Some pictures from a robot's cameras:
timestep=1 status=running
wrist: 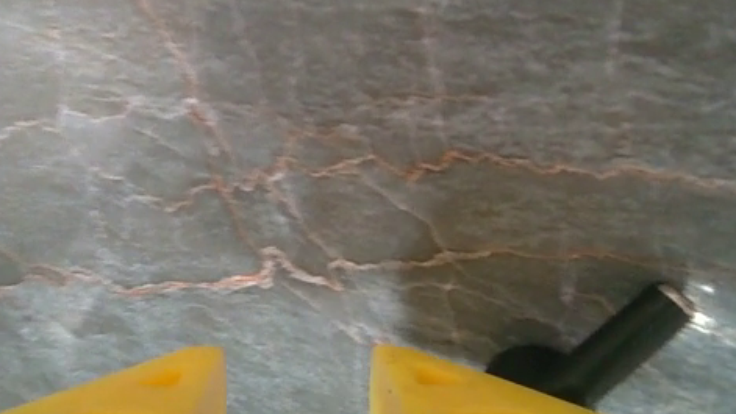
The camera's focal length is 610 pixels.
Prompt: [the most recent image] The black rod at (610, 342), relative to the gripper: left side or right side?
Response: Right.

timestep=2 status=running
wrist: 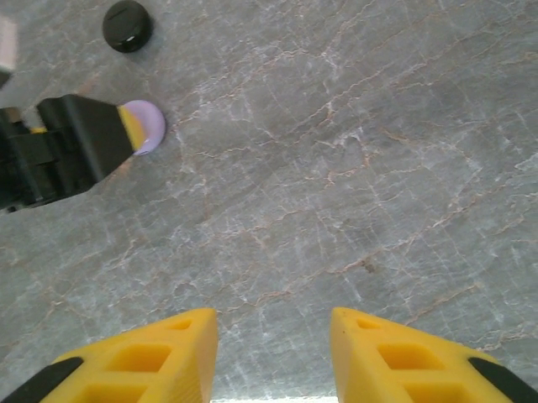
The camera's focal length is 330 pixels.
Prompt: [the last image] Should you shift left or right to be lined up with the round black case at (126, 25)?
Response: Left.

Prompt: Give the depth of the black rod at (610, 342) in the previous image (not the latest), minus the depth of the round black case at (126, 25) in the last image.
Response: -22.6 centimeters.

